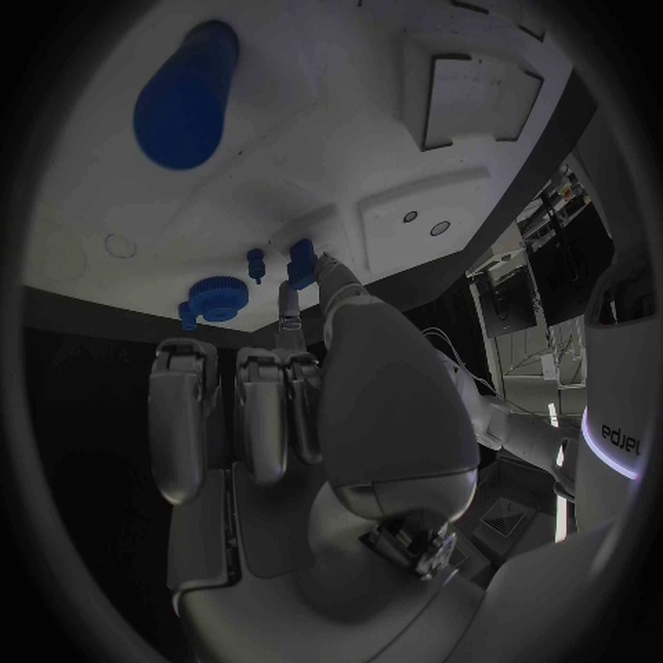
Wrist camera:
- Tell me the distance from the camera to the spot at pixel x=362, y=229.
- 5.8 inches
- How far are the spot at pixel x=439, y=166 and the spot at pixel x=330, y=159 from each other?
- 3.1 inches
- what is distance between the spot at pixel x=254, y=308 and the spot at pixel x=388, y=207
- 7.7 inches
